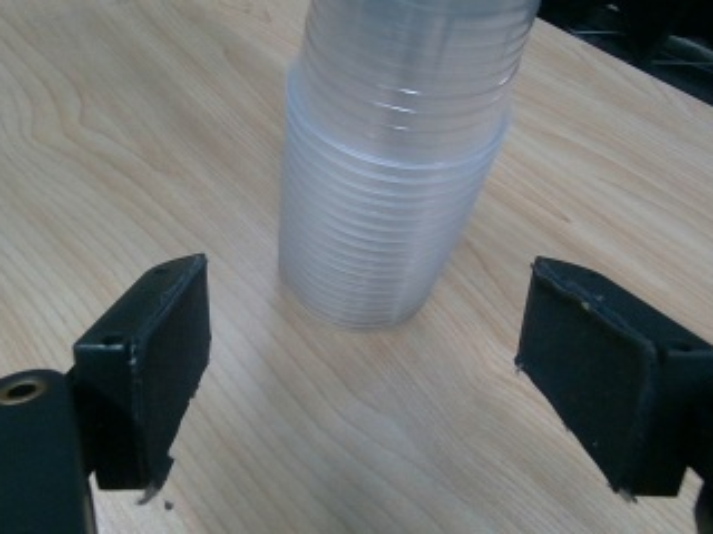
Checking: how far is the point at x=324, y=243 from the point at x=317, y=268 in cm? Return JSON.
=> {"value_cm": 1.5}
Checking: how far is the point at x=226, y=199 from the point at x=482, y=25 in cm? Return JSON.
=> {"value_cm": 15.8}
Checking: how far is the point at x=629, y=132 from the point at x=90, y=50 in cm? Return JSON.
=> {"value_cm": 35.1}
What's the camera depth reading for the point at x=482, y=25 in cm? Return JSON.
=> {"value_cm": 11.1}
From this vantage point, how far off is the point at x=317, y=268 in cm? Return JSON.
=> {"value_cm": 17.7}
Say which is nearer to the lens: the point at x=629, y=132 or the point at x=324, y=243. Return JSON.
=> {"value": "point at x=324, y=243"}
Do you think the point at x=333, y=248 or the point at x=226, y=199 is closer to the camera? Return JSON.
=> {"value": "point at x=333, y=248"}
